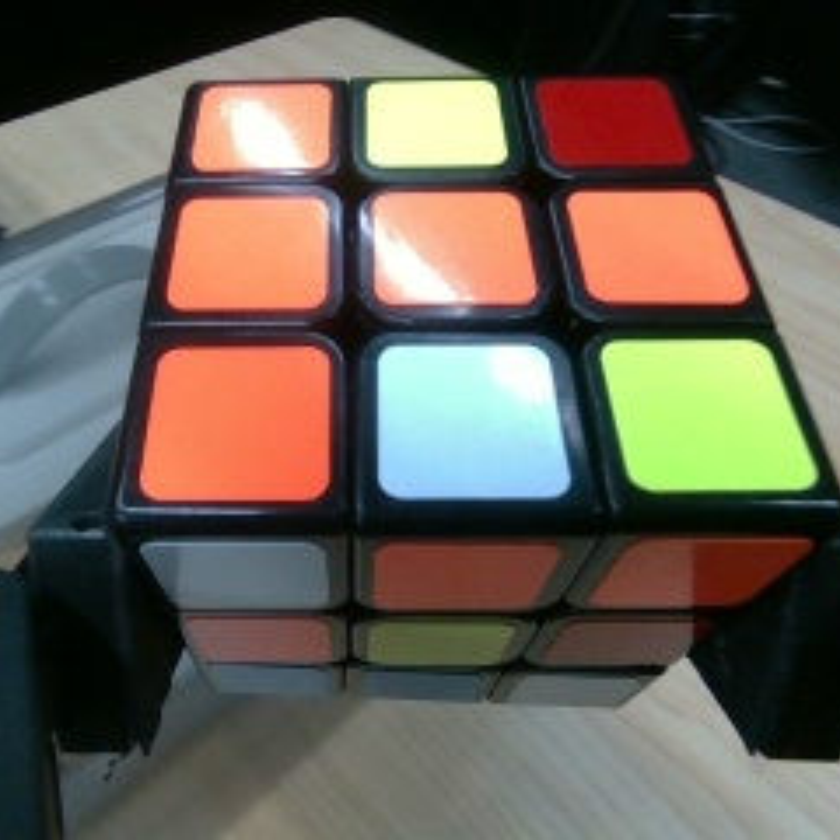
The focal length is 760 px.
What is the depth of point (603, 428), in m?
0.07
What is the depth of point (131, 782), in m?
0.25
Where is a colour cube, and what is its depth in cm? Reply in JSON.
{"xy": [474, 470], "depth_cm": 6.6}
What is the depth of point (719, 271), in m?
0.08
